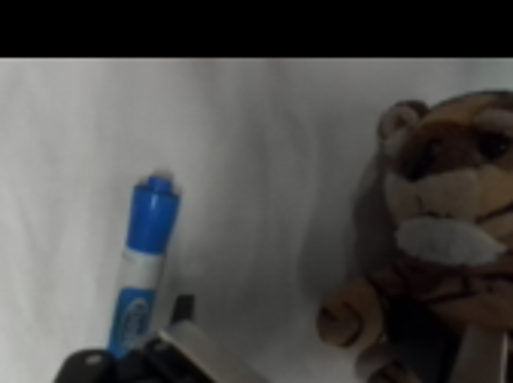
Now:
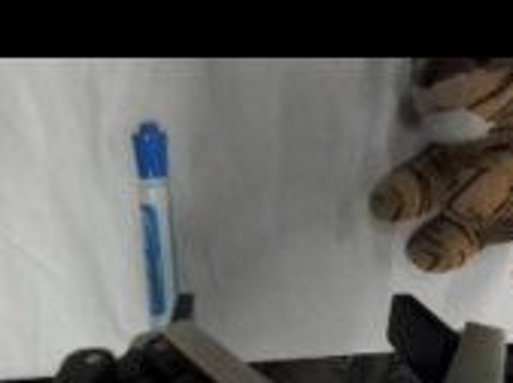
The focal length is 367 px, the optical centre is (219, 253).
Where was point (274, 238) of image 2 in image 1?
hidden
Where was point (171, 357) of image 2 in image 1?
on the gripper
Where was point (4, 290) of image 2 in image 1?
out of view
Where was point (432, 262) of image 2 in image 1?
out of view
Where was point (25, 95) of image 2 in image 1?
out of view
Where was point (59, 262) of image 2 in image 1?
out of view
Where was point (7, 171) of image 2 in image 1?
out of view
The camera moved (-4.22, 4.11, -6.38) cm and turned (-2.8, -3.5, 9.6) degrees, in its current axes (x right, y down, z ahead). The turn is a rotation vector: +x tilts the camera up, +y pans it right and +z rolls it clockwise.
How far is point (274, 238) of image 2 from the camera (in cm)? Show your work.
Match in image 1: hidden, so can't triangulate
Estimated depth: about 23.6 cm
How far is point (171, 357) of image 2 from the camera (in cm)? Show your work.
Match in image 1: it moves with the camera, so can't triangulate
Estimated depth: about 10.1 cm
